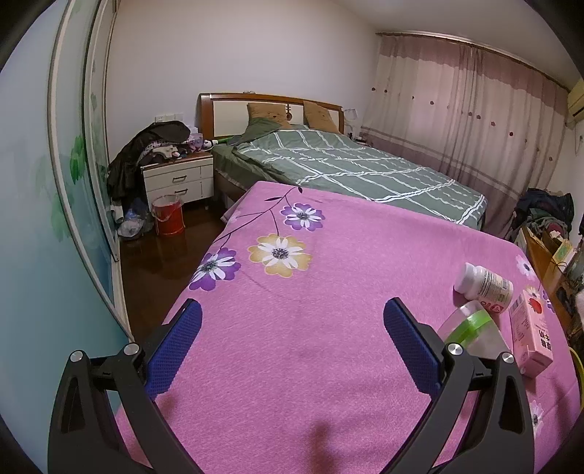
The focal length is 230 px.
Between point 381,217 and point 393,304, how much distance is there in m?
0.282

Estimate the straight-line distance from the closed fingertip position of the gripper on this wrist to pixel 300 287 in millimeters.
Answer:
96

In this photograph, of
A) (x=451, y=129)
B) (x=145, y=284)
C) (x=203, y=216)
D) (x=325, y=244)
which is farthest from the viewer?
(x=451, y=129)

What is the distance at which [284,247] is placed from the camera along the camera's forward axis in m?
0.277

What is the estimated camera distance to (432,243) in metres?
0.312

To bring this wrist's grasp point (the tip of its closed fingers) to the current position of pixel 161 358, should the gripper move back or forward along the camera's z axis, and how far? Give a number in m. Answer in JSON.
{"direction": "back", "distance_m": 0.065}

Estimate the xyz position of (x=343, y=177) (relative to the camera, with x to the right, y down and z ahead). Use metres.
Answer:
(0.294, -0.344, 1.173)

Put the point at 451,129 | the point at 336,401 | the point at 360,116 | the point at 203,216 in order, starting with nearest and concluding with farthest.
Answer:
the point at 336,401 → the point at 203,216 → the point at 451,129 → the point at 360,116

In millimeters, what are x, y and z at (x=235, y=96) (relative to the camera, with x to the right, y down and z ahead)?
(-523, -1401, 1813)

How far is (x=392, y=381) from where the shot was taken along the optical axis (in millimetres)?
140

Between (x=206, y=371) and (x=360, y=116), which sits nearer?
(x=206, y=371)

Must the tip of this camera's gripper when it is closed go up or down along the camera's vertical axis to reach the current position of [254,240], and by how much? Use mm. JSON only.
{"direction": "up", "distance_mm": 35}

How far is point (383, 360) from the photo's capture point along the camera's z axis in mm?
159

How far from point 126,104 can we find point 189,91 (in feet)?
1.946

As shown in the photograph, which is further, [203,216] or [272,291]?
[203,216]

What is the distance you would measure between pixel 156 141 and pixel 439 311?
183.2 centimetres

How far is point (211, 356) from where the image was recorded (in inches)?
5.92

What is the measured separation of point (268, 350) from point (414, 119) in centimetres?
341.0

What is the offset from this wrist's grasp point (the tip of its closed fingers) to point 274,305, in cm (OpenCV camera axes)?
(-1.4, 2.6, 7.2)

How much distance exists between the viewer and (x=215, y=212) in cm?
186.4

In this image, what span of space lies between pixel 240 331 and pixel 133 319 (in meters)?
1.121

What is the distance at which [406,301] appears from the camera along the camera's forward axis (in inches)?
8.53

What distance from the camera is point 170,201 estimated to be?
1520 millimetres

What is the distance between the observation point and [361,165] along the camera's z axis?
1559mm

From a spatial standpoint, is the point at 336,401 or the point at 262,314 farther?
the point at 262,314

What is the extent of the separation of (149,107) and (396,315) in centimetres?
219.0

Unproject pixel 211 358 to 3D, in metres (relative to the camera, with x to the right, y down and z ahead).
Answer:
(-0.060, 0.092, 0.149)
